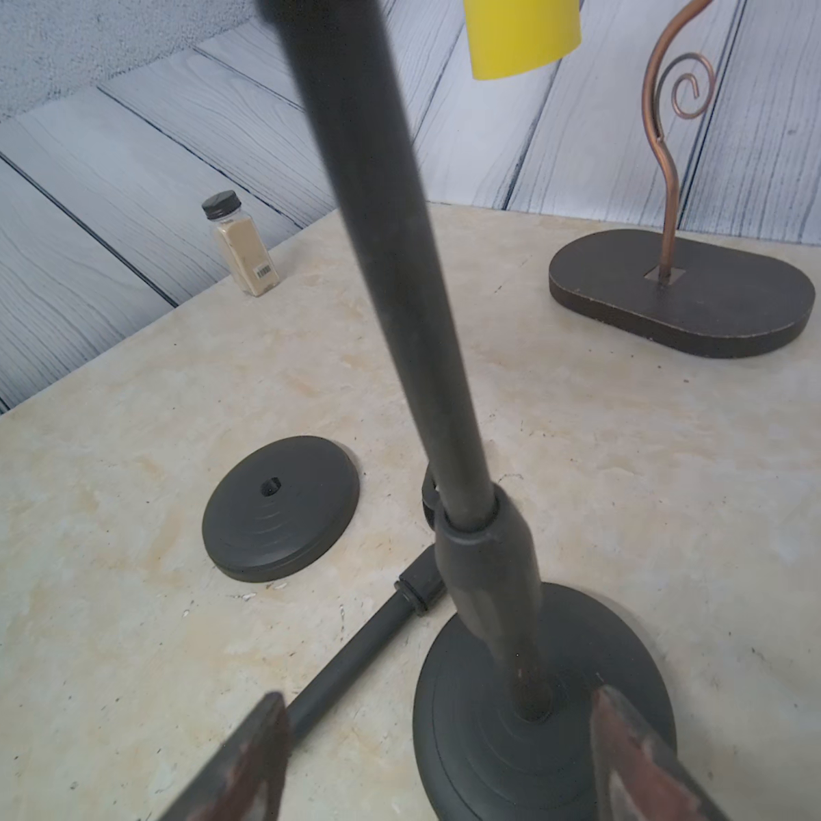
<question>Seen in this image, does the gripper lie right or left of the loose rod @ 360,654? Answer in JSON.</question>
<answer>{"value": "right"}</answer>
<question>Answer down or up: on screen, which way is the loose rod @ 360,654 from the black pole @ 404,283? Answer in JSON.</question>
<answer>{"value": "down"}</answer>
<question>Would carrying the loose rod @ 360,654 to the black pole @ 404,283 move it farther from the camera or closer to the camera? Answer in JSON.</question>
<answer>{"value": "closer"}</answer>
